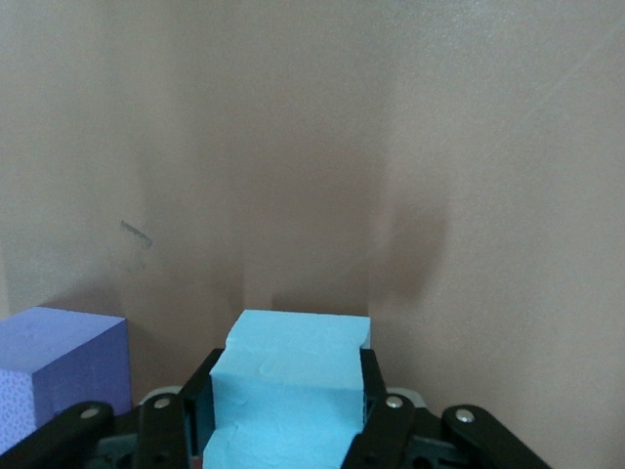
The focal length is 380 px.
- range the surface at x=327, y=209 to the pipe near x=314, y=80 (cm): Not in this picture.
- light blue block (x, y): x=294, y=371
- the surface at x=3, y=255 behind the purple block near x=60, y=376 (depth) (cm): 4.7
